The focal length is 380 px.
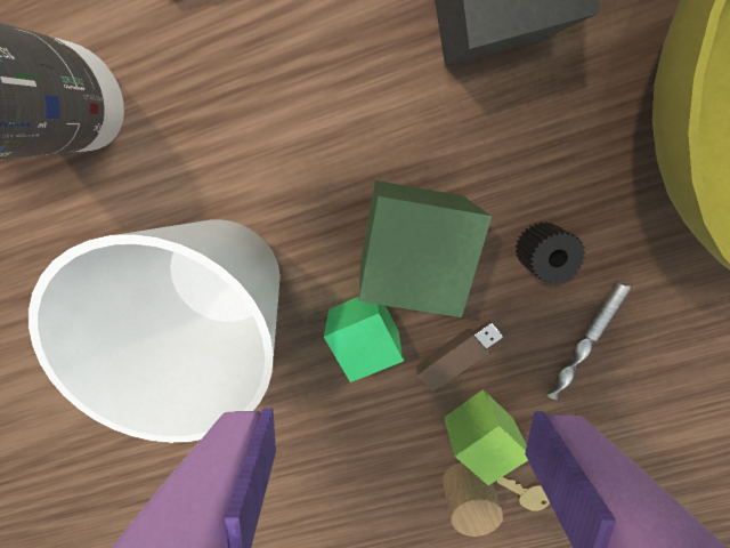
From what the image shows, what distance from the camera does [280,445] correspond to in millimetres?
259

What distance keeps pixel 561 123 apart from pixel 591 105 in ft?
0.05

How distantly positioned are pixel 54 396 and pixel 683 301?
386 mm

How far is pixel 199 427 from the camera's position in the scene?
15.9 cm

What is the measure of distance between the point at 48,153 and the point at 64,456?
215mm

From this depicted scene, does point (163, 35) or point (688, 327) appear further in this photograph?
point (688, 327)

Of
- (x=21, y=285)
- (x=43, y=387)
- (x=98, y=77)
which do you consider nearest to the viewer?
(x=98, y=77)

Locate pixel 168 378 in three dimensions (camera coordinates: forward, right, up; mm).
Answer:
(180, -92, -49)

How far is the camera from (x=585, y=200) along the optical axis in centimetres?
20.0

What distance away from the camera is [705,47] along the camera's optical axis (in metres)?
0.11

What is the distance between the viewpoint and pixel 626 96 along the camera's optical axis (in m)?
0.18

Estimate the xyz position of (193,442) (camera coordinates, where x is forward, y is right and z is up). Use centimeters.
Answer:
(25.8, -11.5, -11.3)

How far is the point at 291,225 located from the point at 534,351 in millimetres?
162

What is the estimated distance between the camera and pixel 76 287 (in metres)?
0.15

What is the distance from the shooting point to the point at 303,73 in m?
0.18

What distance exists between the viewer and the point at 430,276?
0.541 feet

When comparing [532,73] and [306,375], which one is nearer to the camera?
[532,73]
